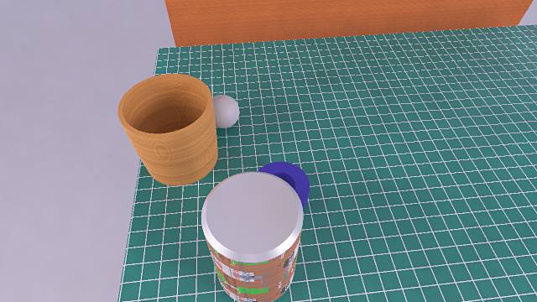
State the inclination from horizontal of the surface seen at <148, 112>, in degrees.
87°
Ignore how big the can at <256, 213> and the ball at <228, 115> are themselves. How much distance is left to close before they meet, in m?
0.139 meters
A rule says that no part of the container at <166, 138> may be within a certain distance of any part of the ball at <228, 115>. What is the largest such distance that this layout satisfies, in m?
0.007 meters
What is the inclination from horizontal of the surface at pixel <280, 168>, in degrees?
1°
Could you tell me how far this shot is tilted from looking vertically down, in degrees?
39°
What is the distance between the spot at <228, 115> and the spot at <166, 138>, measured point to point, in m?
0.112 meters
